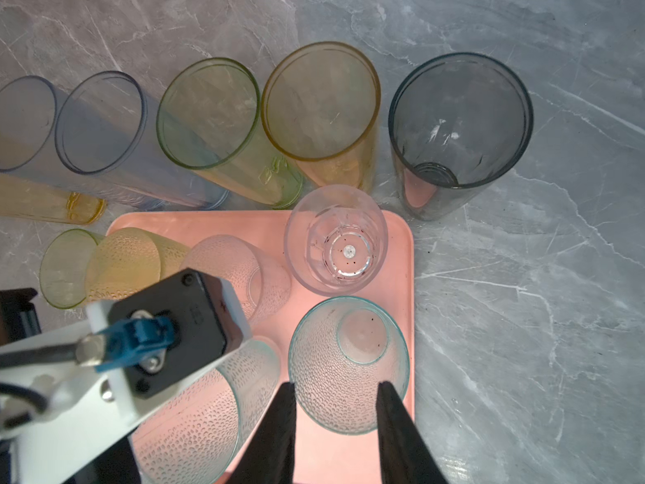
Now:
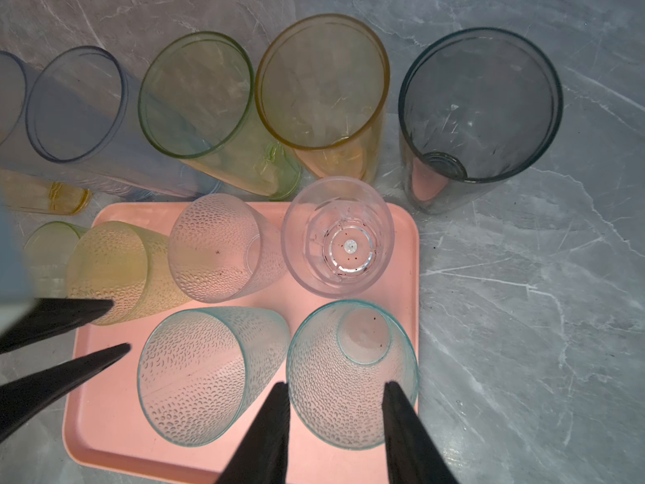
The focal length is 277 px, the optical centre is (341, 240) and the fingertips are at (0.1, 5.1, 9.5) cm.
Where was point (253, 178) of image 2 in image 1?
[258, 188]
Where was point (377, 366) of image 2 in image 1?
[374, 365]
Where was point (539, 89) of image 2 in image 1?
[514, 106]
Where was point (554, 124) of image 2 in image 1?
[526, 136]
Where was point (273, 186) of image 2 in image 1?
[277, 195]
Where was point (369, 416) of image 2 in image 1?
[365, 407]
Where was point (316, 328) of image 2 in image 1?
[316, 326]
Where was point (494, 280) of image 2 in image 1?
[486, 282]
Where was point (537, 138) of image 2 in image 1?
[513, 148]
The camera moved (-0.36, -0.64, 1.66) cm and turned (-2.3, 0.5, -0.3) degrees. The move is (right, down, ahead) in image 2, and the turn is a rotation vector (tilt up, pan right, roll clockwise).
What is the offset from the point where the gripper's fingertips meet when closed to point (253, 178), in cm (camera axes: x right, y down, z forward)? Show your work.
Match in image 1: (258, 188)
Lens distortion: small
Corrected for the turn = (258, 188) rotated by (2.3, -0.5, 0.3) degrees = (255, 176)
Disparity in x = 255 - 253 = 2 px, too small to triangulate
Depth: about 23.4 cm
Right of the camera: about -7.5 cm
Down from the camera: about -4.9 cm
Offset = (right, down, depth) - fingertips = (-7.5, -4.9, 23.4) - (0.1, 5.1, 9.5) = (-7.6, -10.0, 13.9) cm
Between the fingers? no
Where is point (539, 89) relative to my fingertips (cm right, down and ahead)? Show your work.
Match in image 1: (514, 106)
Lens distortion: small
Corrected for the turn = (514, 106) rotated by (2.3, -0.5, 0.3) degrees = (515, 94)
Disparity in x = 515 - 539 = -24 px
Pixels from centre = 515 - 341 = 174 px
Depth = (focal length * move right - pixels from centre * move ahead) / disparity = (277 * (-0.36) - 174 * 1.66) / (-24) = (-99.72 - 288.84) / (-24) = -388.56 / (-24) = 16.2 cm
Right of the camera: about 11.6 cm
Down from the camera: about -8.2 cm
Offset = (right, down, depth) - fingertips = (11.6, -8.2, 16.2) - (0.1, 5.1, 9.5) = (11.5, -13.3, 6.7) cm
Between the fingers? no
